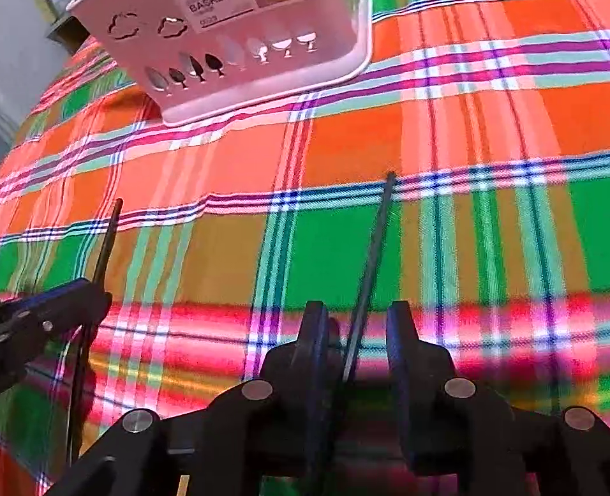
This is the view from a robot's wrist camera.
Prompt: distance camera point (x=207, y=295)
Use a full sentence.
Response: In this image, the depth of point (x=207, y=295) is roughly 16.6 cm.

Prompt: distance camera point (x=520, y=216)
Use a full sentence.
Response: In this image, the depth of point (x=520, y=216) is roughly 12.2 cm.

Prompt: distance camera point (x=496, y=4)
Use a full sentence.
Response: In this image, the depth of point (x=496, y=4) is roughly 17.3 cm.

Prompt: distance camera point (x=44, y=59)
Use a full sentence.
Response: In this image, the depth of point (x=44, y=59) is roughly 111.2 cm.

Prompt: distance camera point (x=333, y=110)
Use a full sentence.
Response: In this image, the depth of point (x=333, y=110) is roughly 18.4 cm.

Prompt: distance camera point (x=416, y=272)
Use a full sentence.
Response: In this image, the depth of point (x=416, y=272) is roughly 13.2 cm.

